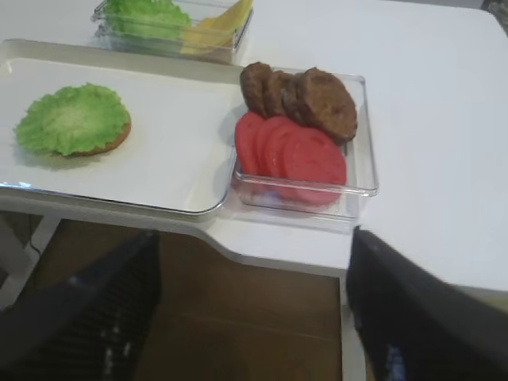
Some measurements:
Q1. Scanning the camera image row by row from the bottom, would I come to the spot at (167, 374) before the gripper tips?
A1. yes

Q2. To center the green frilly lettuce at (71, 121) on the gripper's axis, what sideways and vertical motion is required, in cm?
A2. left: 20.5 / down: 3.3

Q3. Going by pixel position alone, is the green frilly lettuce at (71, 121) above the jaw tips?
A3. yes

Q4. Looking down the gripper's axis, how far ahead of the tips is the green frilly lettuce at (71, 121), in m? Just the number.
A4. 0.329

